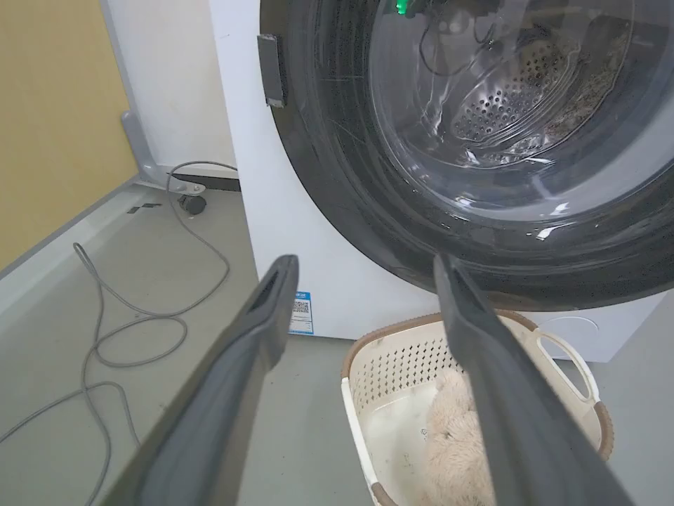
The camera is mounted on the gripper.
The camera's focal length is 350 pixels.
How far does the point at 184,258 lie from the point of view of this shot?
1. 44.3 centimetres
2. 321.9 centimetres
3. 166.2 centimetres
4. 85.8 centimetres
4. 85.8 centimetres
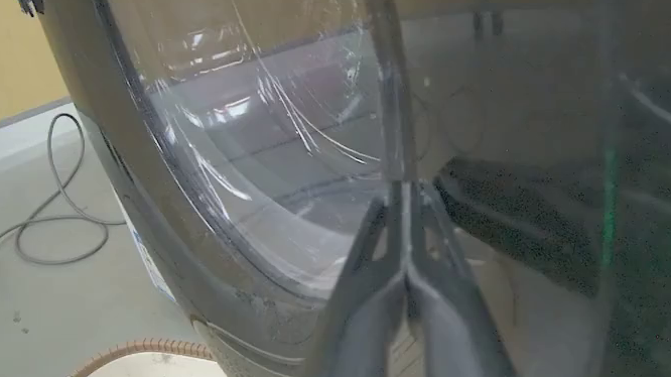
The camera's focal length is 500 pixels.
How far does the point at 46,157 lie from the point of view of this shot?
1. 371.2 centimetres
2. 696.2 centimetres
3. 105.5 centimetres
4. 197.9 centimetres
3. 105.5 centimetres
